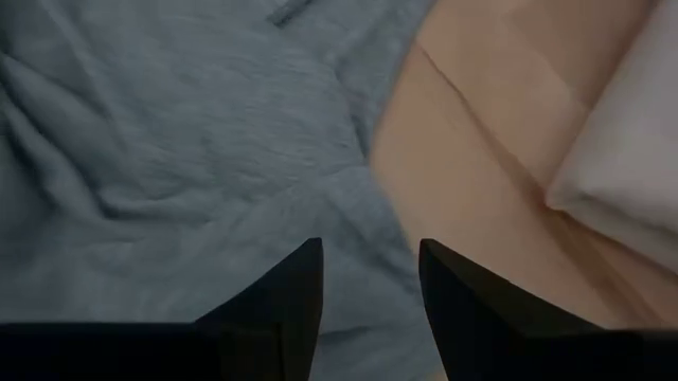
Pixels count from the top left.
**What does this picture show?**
A robot gripper's dark jaws are above a crumpled blue-grey cloth on a tan surface, with a folded pale cloth to the right.

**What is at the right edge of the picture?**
A folded white or pale grey cloth.

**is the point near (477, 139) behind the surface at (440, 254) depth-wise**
Yes

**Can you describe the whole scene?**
A wrinkled blue-grey cloth covers the left and middle of a tan surface, and a folded pale cloth lies at the right. Two dark gripper jaws reach in from the bottom of the view. The picture is dim and a little blurry.

